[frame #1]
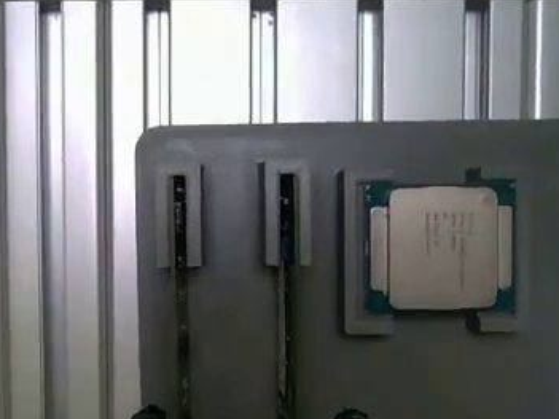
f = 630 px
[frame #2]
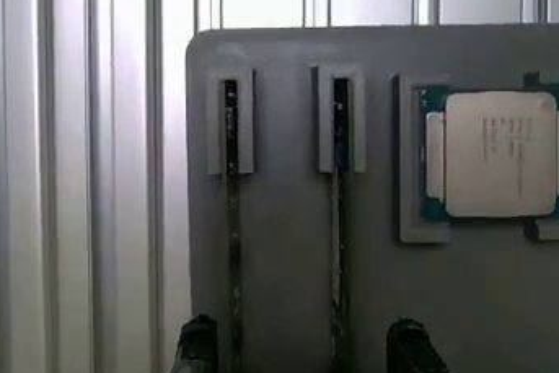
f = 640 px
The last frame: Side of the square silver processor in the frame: right.
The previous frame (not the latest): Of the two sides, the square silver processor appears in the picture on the right.
